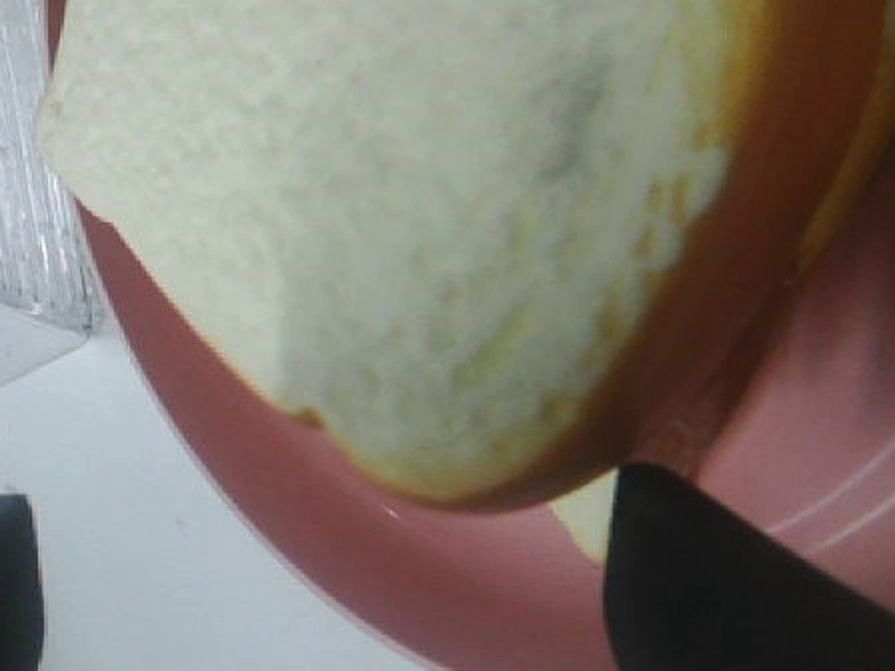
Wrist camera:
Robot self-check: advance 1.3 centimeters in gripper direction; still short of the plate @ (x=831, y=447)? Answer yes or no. Yes
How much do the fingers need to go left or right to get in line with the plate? Right 7.8 centimeters
